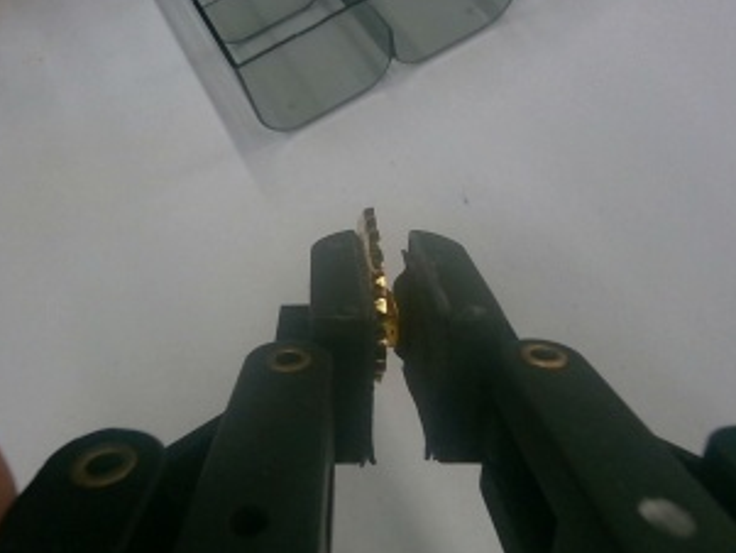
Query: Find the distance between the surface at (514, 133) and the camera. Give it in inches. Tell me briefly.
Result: The depth is 8.2 inches.
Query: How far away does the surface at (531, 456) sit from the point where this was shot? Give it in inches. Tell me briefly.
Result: 2.5 inches.
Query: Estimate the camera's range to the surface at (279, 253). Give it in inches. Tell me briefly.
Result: Close to 7.9 inches.
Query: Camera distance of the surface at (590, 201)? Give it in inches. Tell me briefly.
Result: Close to 7.6 inches.
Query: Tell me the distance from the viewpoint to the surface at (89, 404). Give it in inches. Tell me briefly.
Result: It's roughly 7.4 inches from the lens.
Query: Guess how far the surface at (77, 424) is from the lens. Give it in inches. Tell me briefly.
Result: I'd say 7.3 inches.
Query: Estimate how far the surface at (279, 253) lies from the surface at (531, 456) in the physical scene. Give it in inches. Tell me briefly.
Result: Straight line: 5.9 inches.
